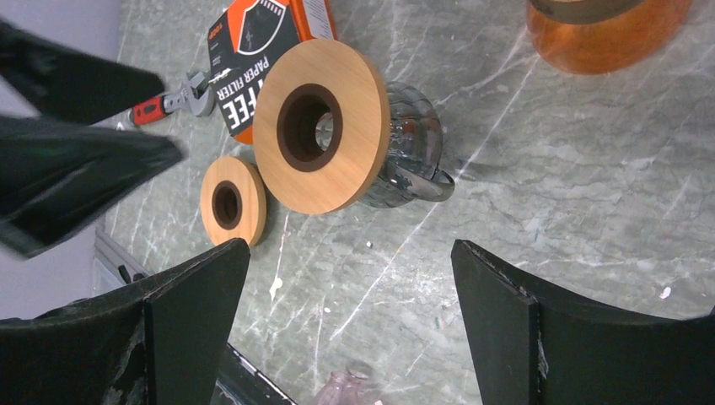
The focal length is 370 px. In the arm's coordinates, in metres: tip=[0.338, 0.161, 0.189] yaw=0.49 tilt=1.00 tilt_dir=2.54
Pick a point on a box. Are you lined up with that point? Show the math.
Box: at (261, 27)
Spot straight below the gripper: (489, 219)
Gap right in the picture ≈ -0.197 m
Gap up in the picture ≈ 0.182 m
Picture right, in the arm's axes = (cos(yaw), sin(yaw)) = (cos(0.49), sin(0.49)) = (0.882, 0.471)
Picture up, in the arm's axes = (-sin(yaw), cos(yaw)) = (-0.471, 0.882)
Move = gap right * picture right + gap up * picture up = -0.197 * (0.882, 0.471) + 0.182 * (-0.471, 0.882) = (-0.259, 0.068) m
New position = tip + move = (0.338, 0.161) + (-0.259, 0.068) = (0.079, 0.229) m
Distance to move = sqrt((-0.259)^2 + 0.068^2) = 0.268 m
Lined up (within 0.02 m)? 0.268 >= 0.02, so no
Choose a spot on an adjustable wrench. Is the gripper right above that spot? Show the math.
Adjustable wrench: at (192, 99)
Spot straight below the gripper: (489, 219)
Gap right in the picture ≈ -0.396 m
Gap up in the picture ≈ 0.151 m
Picture right, in the arm's axes = (cos(yaw), sin(yaw)) = (cos(0.49), sin(0.49)) = (0.882, 0.471)
Picture up, in the arm's axes = (-sin(yaw), cos(yaw)) = (-0.471, 0.882)
Move = gap right * picture right + gap up * picture up = -0.396 * (0.882, 0.471) + 0.151 * (-0.471, 0.882) = (-0.420, -0.053) m
New position = tip + move = (0.338, 0.161) + (-0.420, -0.053) = (-0.082, 0.108) m
Distance to move = sqrt((-0.420)^2 + (-0.053)^2) = 0.423 m
Lined up (within 0.02 m)? 0.423 >= 0.02, so no
